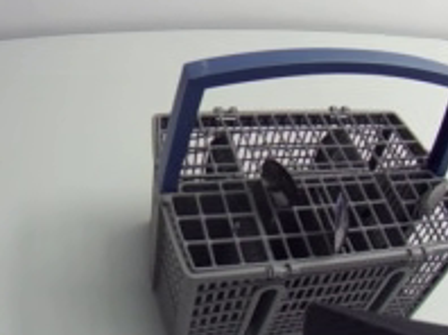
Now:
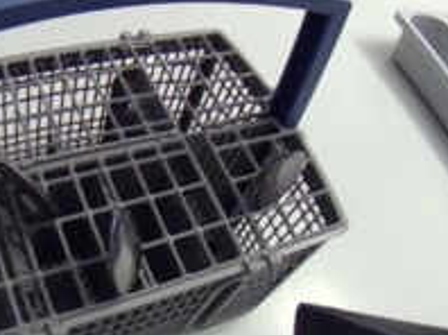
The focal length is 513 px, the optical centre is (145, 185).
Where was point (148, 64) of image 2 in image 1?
[347, 128]
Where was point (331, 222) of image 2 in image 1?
out of view
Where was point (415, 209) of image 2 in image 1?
out of view
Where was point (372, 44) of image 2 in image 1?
out of view
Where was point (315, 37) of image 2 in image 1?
out of view
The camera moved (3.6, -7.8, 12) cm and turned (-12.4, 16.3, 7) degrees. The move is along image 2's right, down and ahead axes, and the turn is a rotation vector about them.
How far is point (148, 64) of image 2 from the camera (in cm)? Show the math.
Same point in image 1: (347, 128)
Lens distortion: too large to triangulate
Depth ≈ 27.4 cm
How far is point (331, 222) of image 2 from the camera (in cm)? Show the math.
Same point in image 1: out of view, so can't triangulate
Depth ≈ 24.6 cm
